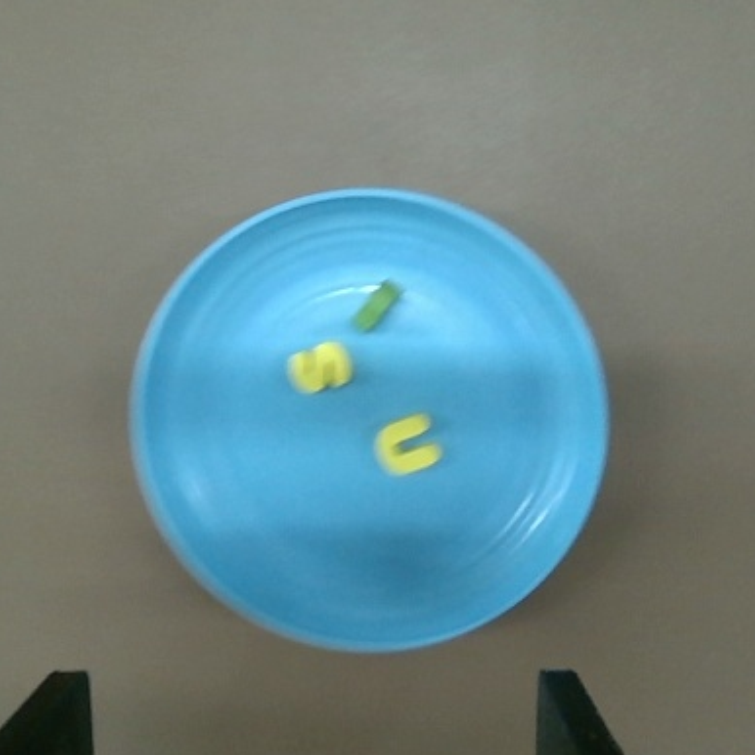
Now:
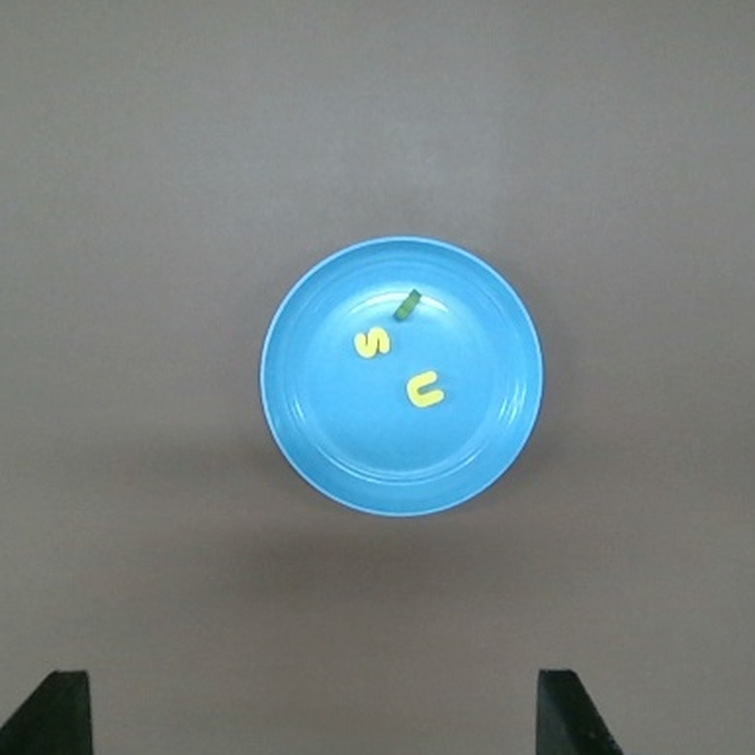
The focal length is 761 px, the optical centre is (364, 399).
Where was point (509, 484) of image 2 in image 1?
[548, 593]
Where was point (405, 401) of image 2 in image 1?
[375, 465]
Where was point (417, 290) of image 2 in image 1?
[395, 281]
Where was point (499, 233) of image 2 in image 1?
[536, 182]
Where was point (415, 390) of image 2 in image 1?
[392, 446]
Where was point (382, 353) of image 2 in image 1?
[336, 384]
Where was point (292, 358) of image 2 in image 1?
[190, 393]
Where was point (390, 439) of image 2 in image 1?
[352, 521]
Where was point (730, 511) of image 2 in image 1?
out of view
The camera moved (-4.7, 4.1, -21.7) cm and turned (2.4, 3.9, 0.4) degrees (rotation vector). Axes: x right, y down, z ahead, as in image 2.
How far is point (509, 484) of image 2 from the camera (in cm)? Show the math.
In image 1: (548, 593)
Lens distortion: small
With the camera's turn undone = (548, 593) rotated by (-2.4, -3.9, -0.4) degrees = (497, 623)
Shift in y = 623 - 484 = 139 px
Pixels from centre = 623 - 399 = 224 px
Depth = (focal length × move down - pixels from centre × move ahead) / shift = (761 × 4.1 - 224 × (-21.7)) / 139 = (3120.1 - (-4860.8)) / 139 = 7980.9 / 139 = 57.4 cm
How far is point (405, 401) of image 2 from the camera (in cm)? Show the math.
In image 1: (375, 465)
Lens distortion: small
With the camera's turn undone = (375, 465) rotated by (-2.4, -3.9, -0.4) degrees = (324, 497)
Shift in y = 497 - 401 = 96 px
Pixels from centre = 497 - 399 = 98 px
Depth = (focal length × move down - pixels from centre × move ahead) / shift = (761 × 4.1 - 98 × (-21.7)) / 96 = (3120.1 - (-2126.6)) / 96 = 5246.7 / 96 = 54.7 cm
